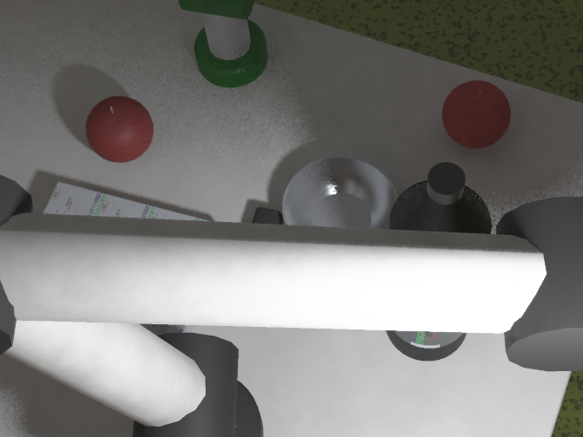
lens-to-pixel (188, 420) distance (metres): 0.88
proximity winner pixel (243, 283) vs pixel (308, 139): pixel (243, 283)
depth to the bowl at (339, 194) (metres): 1.15
